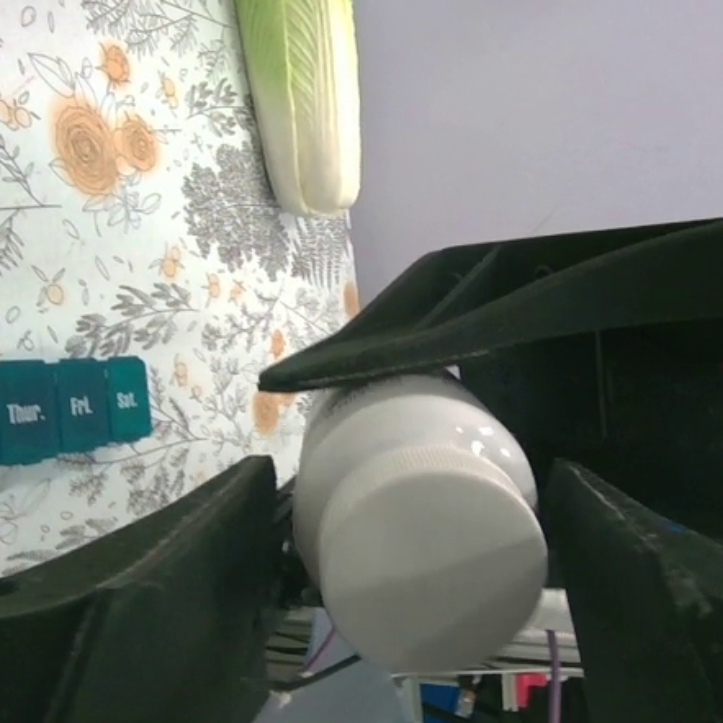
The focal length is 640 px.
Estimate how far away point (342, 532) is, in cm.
10.3
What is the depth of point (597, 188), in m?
0.643
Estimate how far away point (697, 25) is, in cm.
58.7
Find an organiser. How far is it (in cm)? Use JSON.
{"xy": [17, 413], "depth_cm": 24.0}
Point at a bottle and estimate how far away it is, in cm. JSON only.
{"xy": [421, 543], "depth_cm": 10.4}
